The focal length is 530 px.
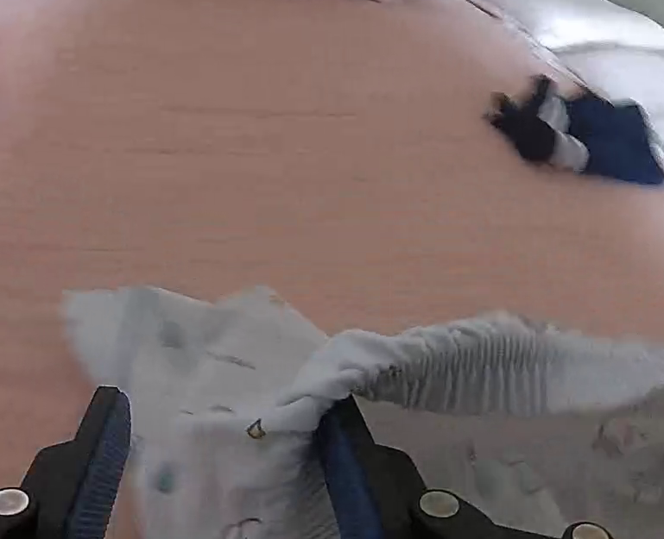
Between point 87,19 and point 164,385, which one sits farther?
point 87,19

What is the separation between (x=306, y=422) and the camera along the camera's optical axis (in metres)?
0.10

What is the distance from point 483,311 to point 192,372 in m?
0.19

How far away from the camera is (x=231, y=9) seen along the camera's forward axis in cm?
58.8

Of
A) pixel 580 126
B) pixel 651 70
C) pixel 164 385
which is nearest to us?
pixel 164 385

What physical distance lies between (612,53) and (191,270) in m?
0.76

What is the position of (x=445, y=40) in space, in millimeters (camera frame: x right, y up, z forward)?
(161, 299, 654)

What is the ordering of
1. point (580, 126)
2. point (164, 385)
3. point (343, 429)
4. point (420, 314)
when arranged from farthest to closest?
1. point (580, 126)
2. point (420, 314)
3. point (164, 385)
4. point (343, 429)

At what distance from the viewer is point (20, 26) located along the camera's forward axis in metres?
0.48

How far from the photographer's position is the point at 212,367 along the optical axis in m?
0.21

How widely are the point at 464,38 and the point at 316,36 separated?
0.780 ft

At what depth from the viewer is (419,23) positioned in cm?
68.4

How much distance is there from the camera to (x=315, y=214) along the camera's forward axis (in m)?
0.35

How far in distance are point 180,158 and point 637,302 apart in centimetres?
35.9

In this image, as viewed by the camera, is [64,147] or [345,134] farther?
[345,134]

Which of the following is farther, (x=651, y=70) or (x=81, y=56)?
(x=651, y=70)

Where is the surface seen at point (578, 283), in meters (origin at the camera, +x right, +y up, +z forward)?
(0.181, -0.010, 0.361)

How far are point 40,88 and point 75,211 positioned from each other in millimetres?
180

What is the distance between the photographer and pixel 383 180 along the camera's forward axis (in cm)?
39.1

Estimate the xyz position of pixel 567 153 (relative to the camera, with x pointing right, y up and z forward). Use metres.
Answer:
(0.223, 0.104, 0.455)

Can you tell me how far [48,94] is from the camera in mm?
388

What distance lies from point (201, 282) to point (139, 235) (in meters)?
0.05

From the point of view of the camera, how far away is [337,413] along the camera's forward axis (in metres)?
0.10
